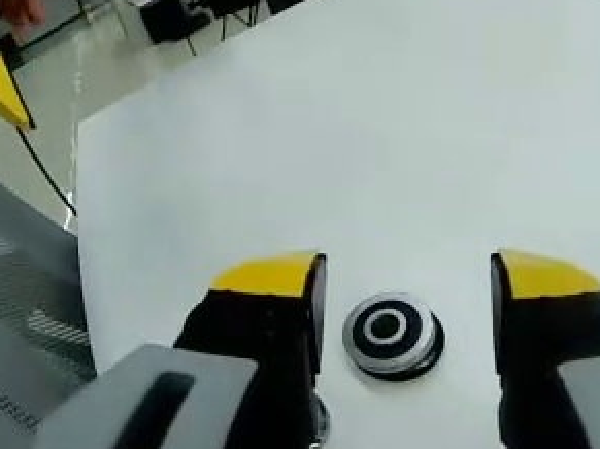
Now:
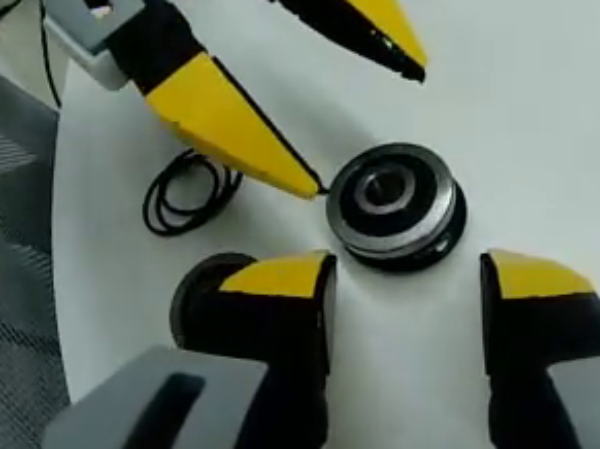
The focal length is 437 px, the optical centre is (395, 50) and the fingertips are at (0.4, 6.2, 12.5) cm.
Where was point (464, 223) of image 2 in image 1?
[443, 345]
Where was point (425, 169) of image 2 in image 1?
[413, 312]
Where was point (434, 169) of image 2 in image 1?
[419, 312]
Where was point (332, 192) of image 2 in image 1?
[347, 325]
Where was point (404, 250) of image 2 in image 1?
[400, 367]
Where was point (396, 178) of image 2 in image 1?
[393, 319]
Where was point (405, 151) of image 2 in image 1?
[398, 299]
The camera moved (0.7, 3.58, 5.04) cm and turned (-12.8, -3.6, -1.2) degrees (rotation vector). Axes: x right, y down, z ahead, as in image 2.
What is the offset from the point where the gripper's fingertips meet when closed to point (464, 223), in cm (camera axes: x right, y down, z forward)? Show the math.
Match in image 1: (443, 345)
Lens distortion: too large to triangulate
Depth by eye ≈ 13.1 cm
Right of the camera ≈ 2.2 cm
Down from the camera ≈ 5.5 cm
From the fingertips = (right, down, depth) - fingertips = (2.2, 5.5, 13.1) - (0.4, 6.2, 12.5) = (1.8, -0.7, 0.6) cm
Between the fingers? maybe
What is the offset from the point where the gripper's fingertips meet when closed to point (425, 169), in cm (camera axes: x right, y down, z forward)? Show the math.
Match in image 1: (413, 312)
Lens distortion: too large to triangulate
Depth by eye ≈ 13.2 cm
Right of the camera = (x - centre x) · depth / focal length = (425 - 395) · 13.2 / 437 = 0.9 cm
Down from the camera = (y - centre y) · depth / focal length = (169 - 50) · 13.2 / 437 = 3.6 cm
From the fingertips = (right, down, depth) - fingertips = (0.9, 3.6, 13.2) - (0.4, 6.2, 12.5) = (0.5, -2.6, 0.7) cm
Between the fingers? no
